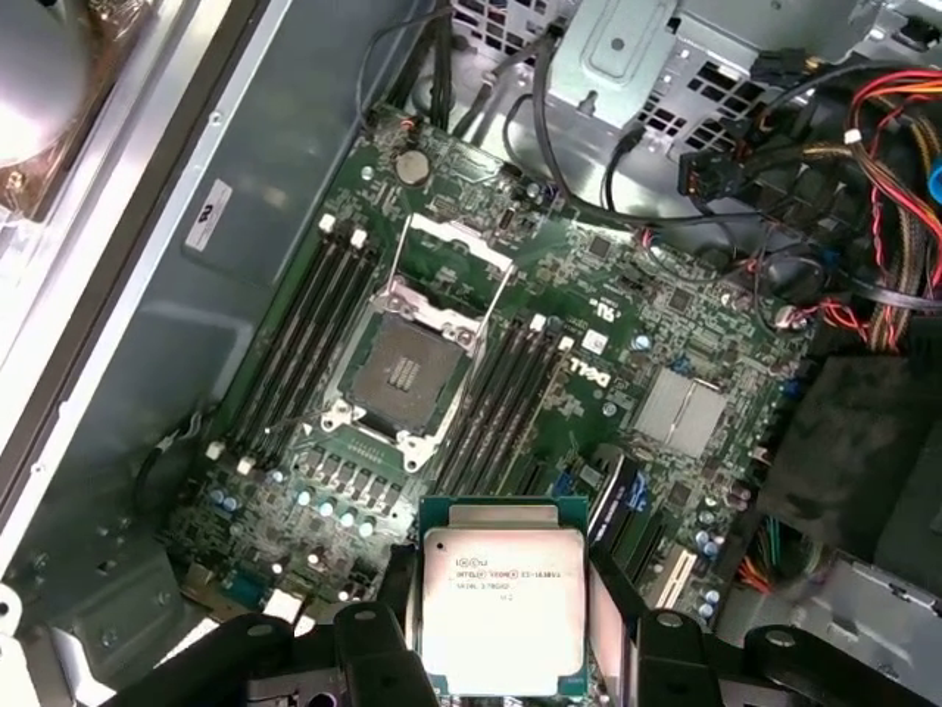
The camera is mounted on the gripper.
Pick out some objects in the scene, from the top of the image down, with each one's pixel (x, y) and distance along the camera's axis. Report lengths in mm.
- black cable: [543, 58], 281 mm
- black cable: [826, 75], 263 mm
- black cable: [442, 77], 364 mm
- black ram slot: [323, 264], 350 mm
- black cable: [872, 292], 264 mm
- green computer motherboard: [442, 323], 346 mm
- metal cpu socket: [409, 373], 349 mm
- black ram slot: [483, 395], 350 mm
- black ram slot: [300, 396], 347 mm
- black ram slot: [515, 413], 349 mm
- black ram slot: [273, 413], 346 mm

